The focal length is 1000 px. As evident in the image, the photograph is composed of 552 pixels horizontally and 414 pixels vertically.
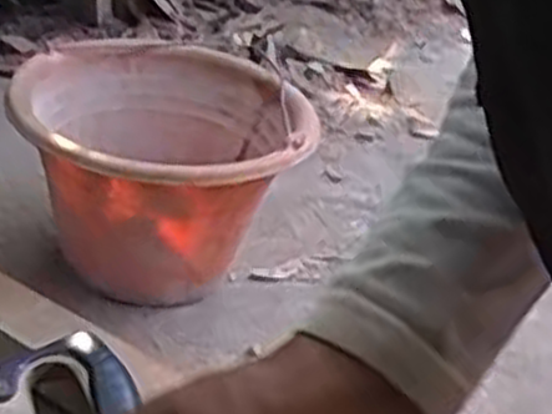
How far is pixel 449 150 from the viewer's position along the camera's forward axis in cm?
40.6

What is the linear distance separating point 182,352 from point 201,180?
156 mm

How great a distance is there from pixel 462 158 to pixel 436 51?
1.13 metres

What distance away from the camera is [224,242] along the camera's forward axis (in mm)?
847

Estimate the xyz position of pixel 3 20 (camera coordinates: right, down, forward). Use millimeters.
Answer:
(-377, -258, 1363)

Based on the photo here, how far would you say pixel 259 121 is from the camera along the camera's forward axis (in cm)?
91.4

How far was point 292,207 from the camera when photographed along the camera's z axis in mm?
1049

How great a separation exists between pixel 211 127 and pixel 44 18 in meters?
0.61

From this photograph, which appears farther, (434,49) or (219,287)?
(434,49)

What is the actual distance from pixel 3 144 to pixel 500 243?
31.04 inches

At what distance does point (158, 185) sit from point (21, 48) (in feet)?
2.29

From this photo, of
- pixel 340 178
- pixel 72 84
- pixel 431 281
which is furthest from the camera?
pixel 340 178

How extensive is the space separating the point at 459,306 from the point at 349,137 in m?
0.82

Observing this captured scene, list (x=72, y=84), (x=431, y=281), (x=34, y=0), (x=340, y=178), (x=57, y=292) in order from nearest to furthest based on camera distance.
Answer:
1. (x=431, y=281)
2. (x=57, y=292)
3. (x=72, y=84)
4. (x=340, y=178)
5. (x=34, y=0)

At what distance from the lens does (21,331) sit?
760 mm

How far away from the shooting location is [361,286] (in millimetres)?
381

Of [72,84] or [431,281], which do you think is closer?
[431,281]

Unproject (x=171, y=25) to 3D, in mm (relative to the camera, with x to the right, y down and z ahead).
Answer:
(-150, -260, 1433)

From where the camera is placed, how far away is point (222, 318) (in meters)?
0.86

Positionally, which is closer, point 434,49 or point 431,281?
point 431,281

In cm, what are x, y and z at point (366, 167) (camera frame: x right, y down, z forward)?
(10.3, -4.4, 114.4)

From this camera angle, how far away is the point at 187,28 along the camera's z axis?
4.652ft

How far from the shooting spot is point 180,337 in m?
0.82
